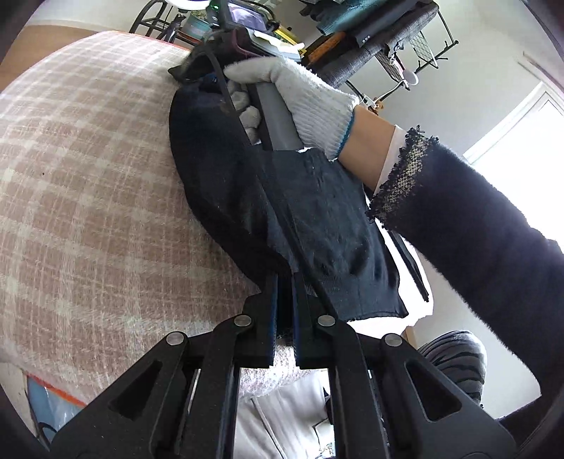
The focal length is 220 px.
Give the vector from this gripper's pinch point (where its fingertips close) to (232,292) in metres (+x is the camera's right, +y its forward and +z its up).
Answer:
(-0.039, 0.026, -0.019)

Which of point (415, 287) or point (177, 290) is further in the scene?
point (415, 287)

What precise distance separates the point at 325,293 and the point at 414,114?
1.79 meters

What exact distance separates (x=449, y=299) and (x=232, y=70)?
1456mm

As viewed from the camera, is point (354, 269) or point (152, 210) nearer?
point (152, 210)

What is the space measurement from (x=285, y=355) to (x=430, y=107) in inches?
74.33

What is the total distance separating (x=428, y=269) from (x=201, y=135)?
139.3 cm

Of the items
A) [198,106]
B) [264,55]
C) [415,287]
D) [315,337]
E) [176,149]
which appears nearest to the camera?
[315,337]

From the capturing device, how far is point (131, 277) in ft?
0.38

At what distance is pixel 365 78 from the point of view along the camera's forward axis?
53.11 inches

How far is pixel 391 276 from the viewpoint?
36.1 cm

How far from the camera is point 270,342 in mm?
67

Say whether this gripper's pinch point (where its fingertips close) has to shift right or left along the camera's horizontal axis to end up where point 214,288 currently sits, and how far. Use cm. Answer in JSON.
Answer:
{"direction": "left", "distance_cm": 5.1}

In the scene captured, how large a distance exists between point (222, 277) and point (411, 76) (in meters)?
1.24

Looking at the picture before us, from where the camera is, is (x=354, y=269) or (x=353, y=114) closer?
(x=353, y=114)

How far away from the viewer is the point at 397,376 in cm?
4.4

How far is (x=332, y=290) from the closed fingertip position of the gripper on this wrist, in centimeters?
11.6

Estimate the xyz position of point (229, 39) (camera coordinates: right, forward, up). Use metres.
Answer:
(-0.050, 0.142, 0.169)

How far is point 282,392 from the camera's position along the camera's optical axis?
32.1 centimetres

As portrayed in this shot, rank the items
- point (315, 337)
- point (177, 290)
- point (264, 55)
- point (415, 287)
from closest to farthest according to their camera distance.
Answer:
point (315, 337) → point (177, 290) → point (264, 55) → point (415, 287)

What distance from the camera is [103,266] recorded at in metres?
0.10

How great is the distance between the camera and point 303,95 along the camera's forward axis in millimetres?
163

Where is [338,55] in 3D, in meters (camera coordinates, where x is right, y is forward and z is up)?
(0.267, 0.803, 0.809)

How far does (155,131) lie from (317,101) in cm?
16.9

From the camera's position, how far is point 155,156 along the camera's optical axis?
0.574ft

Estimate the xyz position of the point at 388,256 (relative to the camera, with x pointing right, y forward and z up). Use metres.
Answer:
(0.213, 0.399, -0.069)

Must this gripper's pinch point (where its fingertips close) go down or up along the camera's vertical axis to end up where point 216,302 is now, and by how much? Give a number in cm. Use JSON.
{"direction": "down", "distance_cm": 2.3}
